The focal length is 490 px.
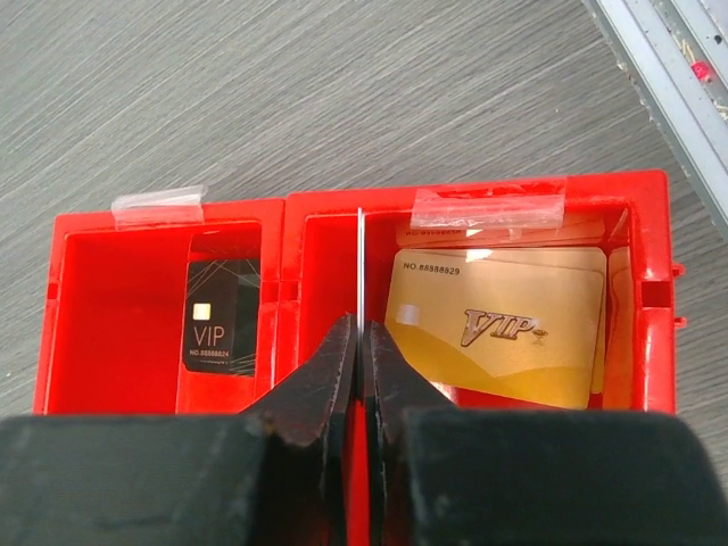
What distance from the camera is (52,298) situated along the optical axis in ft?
0.708

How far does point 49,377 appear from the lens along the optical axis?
0.213 m

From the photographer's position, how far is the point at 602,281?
188mm

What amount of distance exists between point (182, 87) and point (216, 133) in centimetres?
4.6

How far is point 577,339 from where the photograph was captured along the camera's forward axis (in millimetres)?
189

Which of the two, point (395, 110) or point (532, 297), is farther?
point (395, 110)

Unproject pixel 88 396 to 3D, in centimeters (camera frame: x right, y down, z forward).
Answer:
(-12.8, 5.7, 22.8)

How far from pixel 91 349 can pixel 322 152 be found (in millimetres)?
150

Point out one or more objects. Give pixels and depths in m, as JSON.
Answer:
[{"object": "gold VIP card", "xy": [503, 323], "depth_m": 0.201}, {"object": "black VIP card", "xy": [221, 320], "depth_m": 0.260}, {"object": "metal side rail", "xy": [724, 149], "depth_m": 0.211}]

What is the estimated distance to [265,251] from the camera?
7.03 inches

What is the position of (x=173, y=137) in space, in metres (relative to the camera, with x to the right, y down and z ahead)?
(-0.120, -0.086, 0.310)

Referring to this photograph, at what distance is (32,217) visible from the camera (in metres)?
0.353

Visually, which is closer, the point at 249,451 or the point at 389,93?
the point at 249,451

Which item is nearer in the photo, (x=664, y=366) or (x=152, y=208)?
(x=664, y=366)

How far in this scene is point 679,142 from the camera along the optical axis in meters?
0.204

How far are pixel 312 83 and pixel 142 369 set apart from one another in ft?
0.590

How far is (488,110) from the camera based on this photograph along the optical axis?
0.235 meters

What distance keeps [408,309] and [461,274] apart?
1.07 inches
